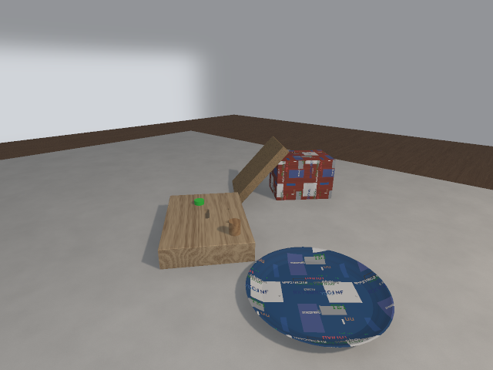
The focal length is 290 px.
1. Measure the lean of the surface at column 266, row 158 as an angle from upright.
41°
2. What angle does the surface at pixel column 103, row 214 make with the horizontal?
0°
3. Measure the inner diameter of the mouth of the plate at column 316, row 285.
0.14 metres
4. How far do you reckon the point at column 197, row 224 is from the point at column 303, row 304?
0.17 metres
